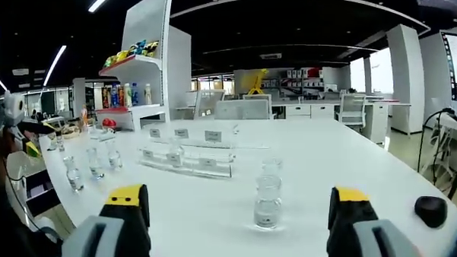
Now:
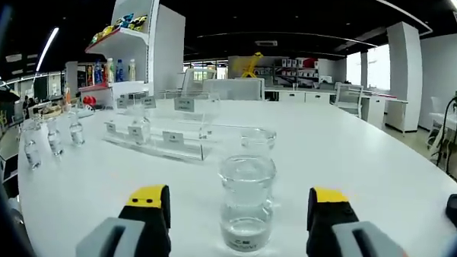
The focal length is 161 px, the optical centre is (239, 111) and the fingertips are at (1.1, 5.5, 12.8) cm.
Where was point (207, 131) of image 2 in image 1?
[233, 156]
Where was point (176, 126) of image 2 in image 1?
[207, 152]
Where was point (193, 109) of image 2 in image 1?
[221, 140]
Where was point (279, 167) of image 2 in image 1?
[287, 180]
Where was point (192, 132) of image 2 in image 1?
[221, 157]
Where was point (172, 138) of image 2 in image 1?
[207, 163]
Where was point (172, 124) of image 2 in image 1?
[204, 151]
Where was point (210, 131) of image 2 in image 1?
[235, 155]
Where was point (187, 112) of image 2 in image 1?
[216, 142]
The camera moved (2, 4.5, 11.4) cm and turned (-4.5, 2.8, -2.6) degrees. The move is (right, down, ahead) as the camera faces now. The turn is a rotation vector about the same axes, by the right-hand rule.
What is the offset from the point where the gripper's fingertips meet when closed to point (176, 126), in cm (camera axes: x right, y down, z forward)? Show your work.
In image 1: (207, 152)
Lens distortion: too large to triangulate
Depth ≈ 31.0 cm
Right of the camera ≈ -12.7 cm
Down from the camera ≈ 3.0 cm
From the fingertips = (right, down, depth) - fingertips = (-12.7, 3.0, 31.0) - (1.1, 5.5, 12.8) = (-13.8, -2.5, 18.2) cm
Between the fingers? no
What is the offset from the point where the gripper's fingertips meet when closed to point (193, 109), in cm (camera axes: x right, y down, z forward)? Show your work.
In image 1: (221, 140)
Lens distortion: too large to triangulate
Depth ≈ 32.5 cm
Right of the camera ≈ -9.5 cm
Down from the camera ≈ -0.4 cm
From the fingertips = (right, down, depth) - fingertips = (-9.5, -0.4, 32.5) - (1.1, 5.5, 12.8) = (-10.6, -5.9, 19.7) cm
Between the fingers? no
